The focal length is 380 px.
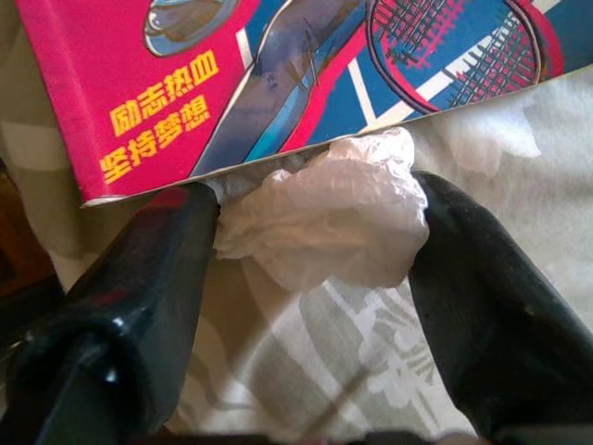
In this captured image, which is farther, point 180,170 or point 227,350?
point 227,350

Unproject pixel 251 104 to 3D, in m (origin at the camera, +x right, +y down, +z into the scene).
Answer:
(-0.011, -0.027, 0.088)

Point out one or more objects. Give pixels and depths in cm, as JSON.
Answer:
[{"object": "crumpled white tissue wad", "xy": [323, 217], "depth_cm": 8.4}]

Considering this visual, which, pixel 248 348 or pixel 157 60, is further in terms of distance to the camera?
pixel 248 348

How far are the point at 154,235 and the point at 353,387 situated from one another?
0.078m

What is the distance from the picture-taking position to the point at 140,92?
87 millimetres

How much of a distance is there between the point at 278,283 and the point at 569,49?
0.307 ft

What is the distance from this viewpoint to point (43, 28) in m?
0.083

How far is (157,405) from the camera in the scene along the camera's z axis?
0.206 feet

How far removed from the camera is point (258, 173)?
3.81 inches

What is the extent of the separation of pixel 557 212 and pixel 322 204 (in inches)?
2.92

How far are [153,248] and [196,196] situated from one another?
0.027m

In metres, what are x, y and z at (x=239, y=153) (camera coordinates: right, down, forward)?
(-0.013, -0.015, 0.087)

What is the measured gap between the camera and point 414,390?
0.375ft

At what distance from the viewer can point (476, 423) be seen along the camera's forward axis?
6.7 cm

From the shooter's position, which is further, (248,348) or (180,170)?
(248,348)

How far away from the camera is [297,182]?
84mm

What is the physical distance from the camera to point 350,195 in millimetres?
78
